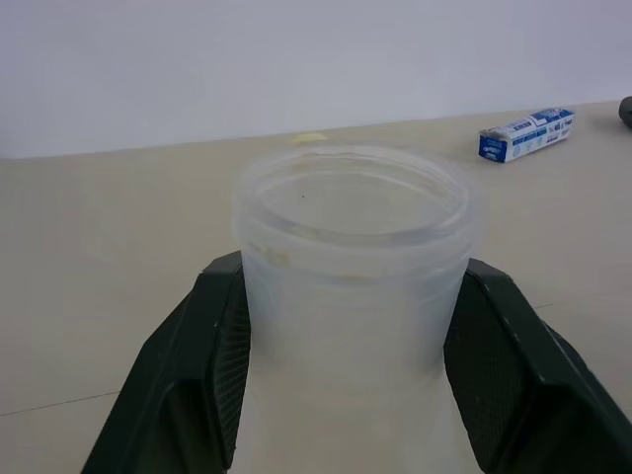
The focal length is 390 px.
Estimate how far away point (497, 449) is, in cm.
6.5
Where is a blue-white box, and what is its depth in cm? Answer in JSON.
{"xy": [504, 143], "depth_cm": 43.7}
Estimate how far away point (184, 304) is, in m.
0.069
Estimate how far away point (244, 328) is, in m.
0.074
